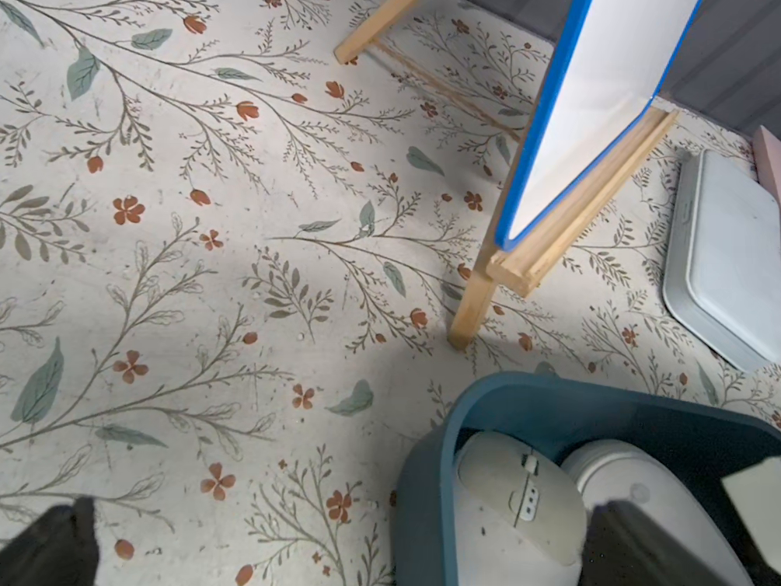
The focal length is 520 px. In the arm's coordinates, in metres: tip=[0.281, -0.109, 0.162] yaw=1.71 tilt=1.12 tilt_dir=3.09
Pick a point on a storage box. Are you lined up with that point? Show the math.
Storage box: at (424, 532)
Going straight down, the gripper lands at: (197, 582)
Gap right in the image ≈ 0.079 m
Gap up in the image ≈ 0.014 m
Image right, in the arm's axes = (cos(yaw), sin(yaw)) = (cos(1.71), sin(1.71)) = (-0.139, 0.990)
Image up, in the arm's axes = (-sin(yaw), cos(yaw)) = (-0.990, -0.139)
Move = gap right · image right + gap up · image up = 0.079 · (-0.139, 0.990) + 0.014 · (-0.990, -0.139) = (-0.025, 0.076) m
New position = tip + move = (0.281, -0.109) + (-0.025, 0.076) = (0.256, -0.033) m
Length of the move = √((-0.025)² + 0.076²) = 0.080 m
Lined up (within 0.02 m)? 0.080 ≥ 0.02, so no
